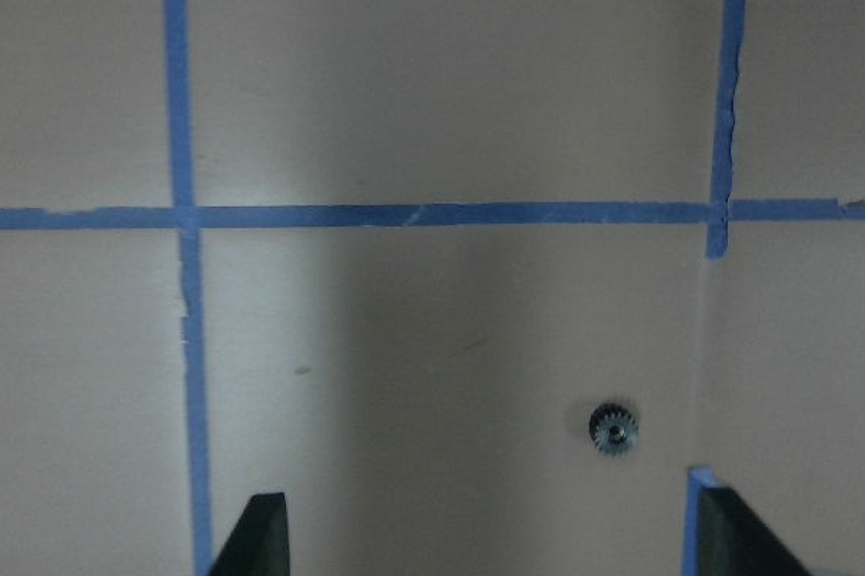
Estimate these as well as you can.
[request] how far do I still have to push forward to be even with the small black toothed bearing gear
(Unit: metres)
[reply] 0.11
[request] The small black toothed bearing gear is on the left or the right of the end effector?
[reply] right
